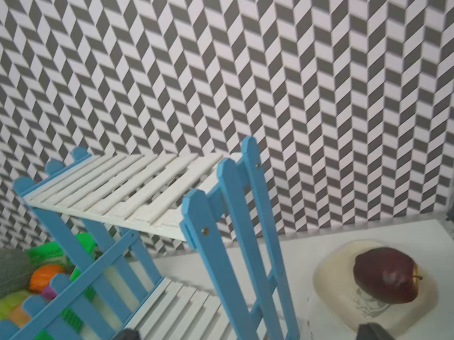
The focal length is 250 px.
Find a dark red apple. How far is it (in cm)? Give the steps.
Location: (384, 275)
Edge pixels: (380, 300), (394, 249)
Apparent span = sqrt((394 - 380)^2 + (300 - 249)^2) = 53 px
Real span ≈ 7.0 cm
Distance from the camera = focal length * real span / apparent span = 250 * 7.0 / 53 = 33.0 cm
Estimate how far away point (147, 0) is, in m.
0.355
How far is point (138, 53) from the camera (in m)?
0.392
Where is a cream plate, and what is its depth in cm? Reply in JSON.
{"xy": [340, 306], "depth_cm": 37.9}
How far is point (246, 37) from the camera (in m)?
0.363
